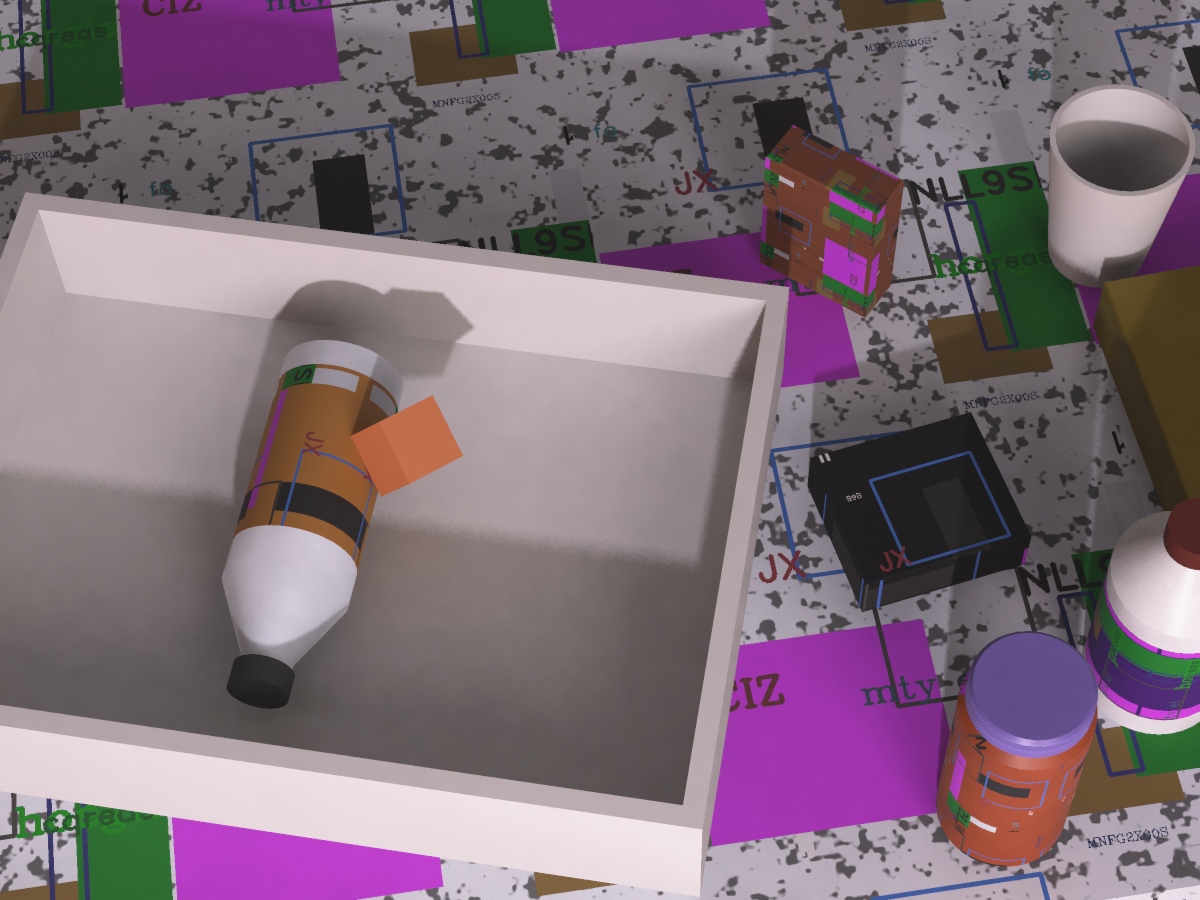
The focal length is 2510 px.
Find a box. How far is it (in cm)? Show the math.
Position in the image: (917, 511)
Opposite edges: (829, 536), (1005, 485)
Size in the image = √((1005 − 829)² + (536 − 485)²) = 183 px
True size ≈ 9.1 cm
Depth = focal length × true size / size in the image = 2510 × 9.1 / 183 = 124.8 cm
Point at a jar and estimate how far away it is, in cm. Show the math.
Position in the image: (1017, 748)
Opposite edges: (950, 734), (1083, 763)
Size in the image = √((1083 − 950)² + (763 − 734)²) = 136 px
True size ≈ 5.8 cm
Depth = focal length × true size / size in the image = 2510 × 5.8 / 136 = 107.0 cm
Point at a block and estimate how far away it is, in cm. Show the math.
Position in the image: (407, 446)
Opposite edges: (366, 466), (447, 426)
Size in the image = √((447 − 366)² + (466 − 426)²) = 90 px
True size ≈ 4.5 cm
Depth = focal length × true size / size in the image = 2510 × 4.5 / 90 = 125.5 cm
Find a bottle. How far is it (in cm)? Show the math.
Position in the image: (304, 513)
Opposite edges: (255, 706), (350, 343)
Size in the image = √((350 − 255)² + (706 − 343)²) = 375 px
True size ≈ 19.1 cm
Depth = focal length × true size / size in the image = 2510 × 19.1 / 375 = 127.8 cm
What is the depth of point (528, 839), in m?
1.147
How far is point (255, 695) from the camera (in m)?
1.194
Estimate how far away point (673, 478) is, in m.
1.290
